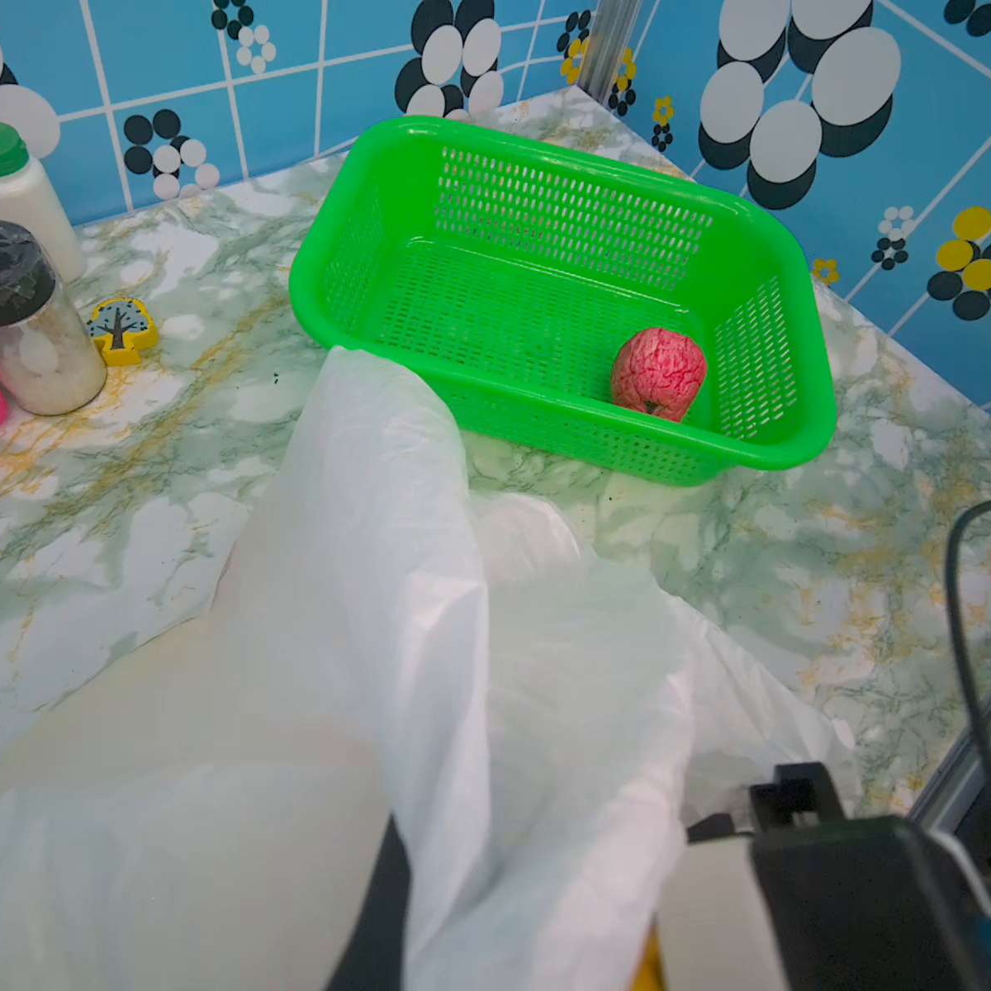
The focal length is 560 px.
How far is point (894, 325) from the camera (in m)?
0.609
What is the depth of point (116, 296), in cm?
46.9
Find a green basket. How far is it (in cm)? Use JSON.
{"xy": [495, 256], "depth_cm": 54.4}
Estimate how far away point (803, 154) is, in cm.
62.1
